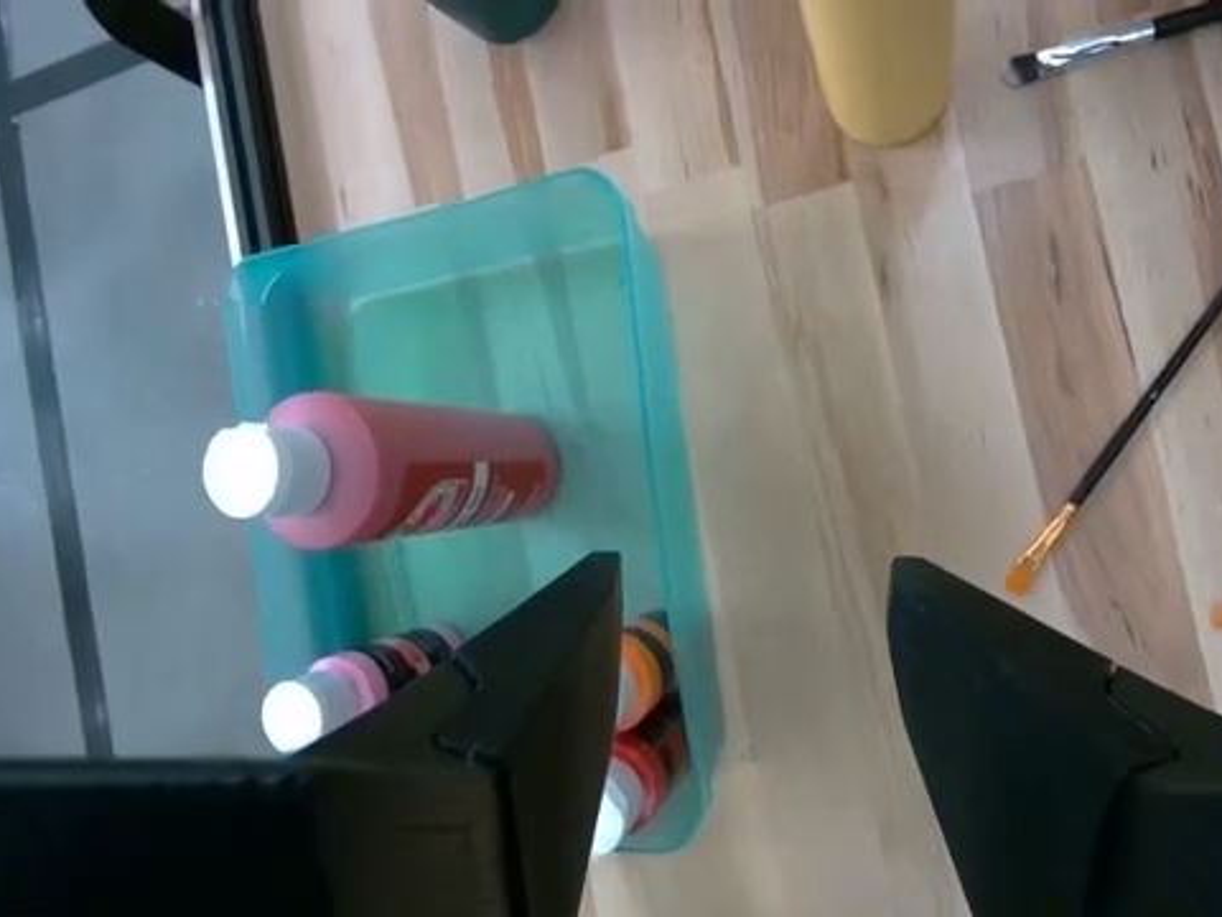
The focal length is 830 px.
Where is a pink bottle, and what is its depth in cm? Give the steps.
Location: (360, 469)
Edges: (381, 401), (381, 538)
Apparent size = 538 - 401 = 137 px
Real size: about 4.5 cm
Depth = focal length * real size / apparent size = 830 * 4.5 / 137 = 27.3 cm
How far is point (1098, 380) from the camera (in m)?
0.317
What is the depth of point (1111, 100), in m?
0.316
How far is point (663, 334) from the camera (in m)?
0.366
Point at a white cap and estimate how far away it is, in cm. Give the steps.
Location: (263, 459)
Edges: (266, 424), (266, 513)
Apparent size = 513 - 424 = 89 px
Real size: about 2.5 cm
Depth = focal length * real size / apparent size = 830 * 2.5 / 89 = 23.3 cm
